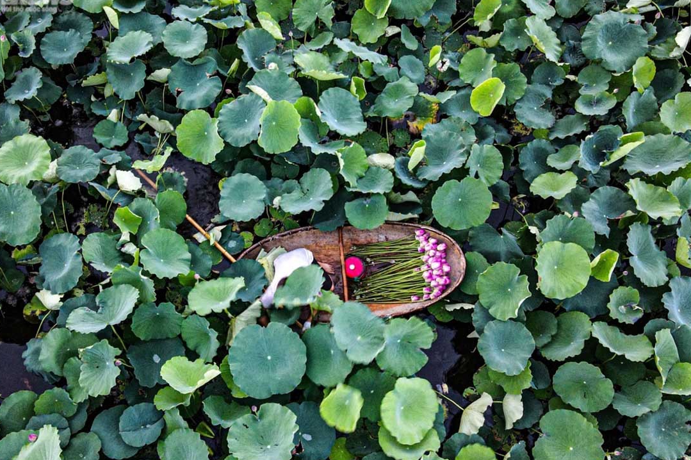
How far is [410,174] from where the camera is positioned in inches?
139

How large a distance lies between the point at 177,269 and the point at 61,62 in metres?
1.79

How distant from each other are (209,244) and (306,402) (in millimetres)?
1158

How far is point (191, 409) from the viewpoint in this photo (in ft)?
10.1

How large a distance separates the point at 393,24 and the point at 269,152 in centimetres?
164

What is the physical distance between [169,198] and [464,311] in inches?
76.1

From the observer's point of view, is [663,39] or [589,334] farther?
[663,39]

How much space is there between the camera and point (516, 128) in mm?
3957

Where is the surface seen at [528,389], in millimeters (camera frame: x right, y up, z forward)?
(1072, -939, 3267)

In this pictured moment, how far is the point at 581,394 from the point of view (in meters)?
3.05

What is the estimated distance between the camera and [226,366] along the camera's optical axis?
3.04 meters

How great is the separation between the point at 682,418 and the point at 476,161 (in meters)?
1.82

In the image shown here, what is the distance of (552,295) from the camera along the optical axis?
123 inches

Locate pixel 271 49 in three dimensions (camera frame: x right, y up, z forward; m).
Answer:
(-0.50, 1.23, 3.81)

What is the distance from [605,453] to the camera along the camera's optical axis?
2.98 meters

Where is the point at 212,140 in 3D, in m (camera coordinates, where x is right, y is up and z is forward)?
(-0.82, 0.55, 3.45)

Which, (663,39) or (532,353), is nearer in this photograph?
(532,353)

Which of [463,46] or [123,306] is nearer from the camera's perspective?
[123,306]

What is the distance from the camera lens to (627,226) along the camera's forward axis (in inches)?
136

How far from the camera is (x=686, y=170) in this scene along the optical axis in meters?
3.53

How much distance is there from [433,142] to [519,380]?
4.98ft
